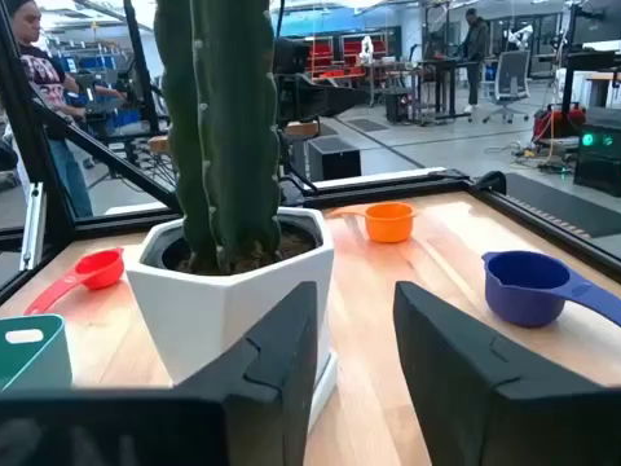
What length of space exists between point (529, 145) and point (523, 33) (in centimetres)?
169.2

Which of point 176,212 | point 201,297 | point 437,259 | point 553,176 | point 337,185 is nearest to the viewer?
point 201,297

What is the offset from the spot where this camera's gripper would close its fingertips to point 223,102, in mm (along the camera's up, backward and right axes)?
(89, -121, -61)

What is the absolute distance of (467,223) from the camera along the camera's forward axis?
24.89 inches

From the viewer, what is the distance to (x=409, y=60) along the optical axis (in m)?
5.427

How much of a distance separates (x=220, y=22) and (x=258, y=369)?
0.203m

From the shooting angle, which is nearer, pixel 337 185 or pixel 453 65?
pixel 337 185

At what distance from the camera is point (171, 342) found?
0.269 m

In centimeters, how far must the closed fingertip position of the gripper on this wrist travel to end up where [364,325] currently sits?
31.7

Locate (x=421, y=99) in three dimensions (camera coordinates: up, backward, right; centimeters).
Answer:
(191.5, -591.5, 158.4)

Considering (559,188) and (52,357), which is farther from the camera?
(559,188)

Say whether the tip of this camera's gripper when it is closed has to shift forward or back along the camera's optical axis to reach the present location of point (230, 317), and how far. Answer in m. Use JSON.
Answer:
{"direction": "forward", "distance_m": 0.126}

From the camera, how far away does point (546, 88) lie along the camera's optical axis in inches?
211.23

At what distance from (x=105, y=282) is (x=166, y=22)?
415 mm

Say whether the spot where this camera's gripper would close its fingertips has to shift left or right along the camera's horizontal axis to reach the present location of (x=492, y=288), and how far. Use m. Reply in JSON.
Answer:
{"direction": "right", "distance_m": 0.160}

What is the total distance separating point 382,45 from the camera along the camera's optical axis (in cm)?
540.9

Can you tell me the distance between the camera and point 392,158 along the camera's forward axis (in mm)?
4515

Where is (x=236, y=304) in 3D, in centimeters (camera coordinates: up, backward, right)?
(-3.9, -23.2, -4.1)

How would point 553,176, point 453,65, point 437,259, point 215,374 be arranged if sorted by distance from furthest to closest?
1. point 453,65
2. point 553,176
3. point 437,259
4. point 215,374

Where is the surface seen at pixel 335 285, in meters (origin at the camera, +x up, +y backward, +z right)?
(-0.062, -0.497, 0.030)

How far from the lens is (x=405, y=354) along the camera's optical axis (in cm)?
9.8

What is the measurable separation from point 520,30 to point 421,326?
614.0 cm

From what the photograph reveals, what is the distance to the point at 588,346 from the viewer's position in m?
0.348

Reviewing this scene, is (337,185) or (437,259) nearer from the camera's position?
(437,259)

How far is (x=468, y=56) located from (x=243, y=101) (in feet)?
19.158

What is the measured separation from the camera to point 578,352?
0.343 m

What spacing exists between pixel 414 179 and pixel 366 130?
17.568ft
